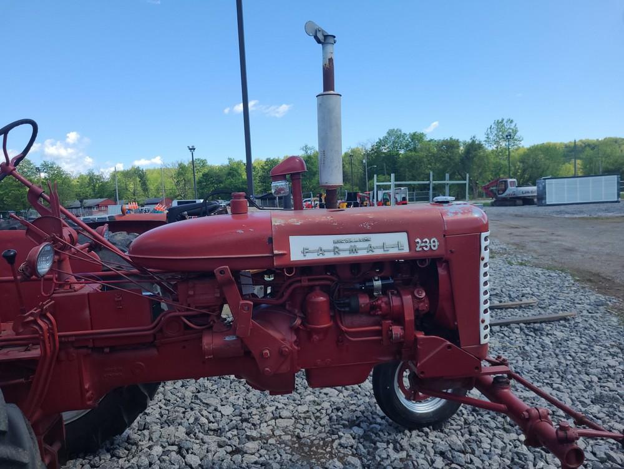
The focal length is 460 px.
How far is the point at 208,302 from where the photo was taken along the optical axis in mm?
2354

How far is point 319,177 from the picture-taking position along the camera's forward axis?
9.48 ft

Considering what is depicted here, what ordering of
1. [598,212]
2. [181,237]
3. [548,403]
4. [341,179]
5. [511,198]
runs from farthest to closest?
[511,198], [598,212], [548,403], [341,179], [181,237]

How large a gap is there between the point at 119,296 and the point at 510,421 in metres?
2.70

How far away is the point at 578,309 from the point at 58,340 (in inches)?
232

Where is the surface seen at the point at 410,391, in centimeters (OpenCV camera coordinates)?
(64, 101, 293)

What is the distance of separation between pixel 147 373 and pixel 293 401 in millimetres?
1451

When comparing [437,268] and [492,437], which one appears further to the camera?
[492,437]

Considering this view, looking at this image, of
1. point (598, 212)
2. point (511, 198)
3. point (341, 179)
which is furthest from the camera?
point (511, 198)

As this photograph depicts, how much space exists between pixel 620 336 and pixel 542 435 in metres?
3.27

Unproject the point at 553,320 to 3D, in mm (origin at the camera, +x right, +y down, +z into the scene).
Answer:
(2828, 1010, 5344)

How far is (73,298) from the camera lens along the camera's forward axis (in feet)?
7.65

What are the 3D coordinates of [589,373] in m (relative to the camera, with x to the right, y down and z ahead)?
(2.38, 1.19, 3.90)

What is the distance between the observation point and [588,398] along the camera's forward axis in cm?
347

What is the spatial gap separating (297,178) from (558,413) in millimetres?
2539

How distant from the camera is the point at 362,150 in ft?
243

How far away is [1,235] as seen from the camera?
127 inches

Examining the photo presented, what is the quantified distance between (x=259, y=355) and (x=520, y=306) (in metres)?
4.74

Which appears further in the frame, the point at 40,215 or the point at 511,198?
the point at 511,198

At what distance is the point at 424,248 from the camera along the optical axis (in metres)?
2.38

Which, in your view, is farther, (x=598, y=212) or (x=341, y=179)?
(x=598, y=212)

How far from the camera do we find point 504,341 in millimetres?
4727

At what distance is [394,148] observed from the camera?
247 ft
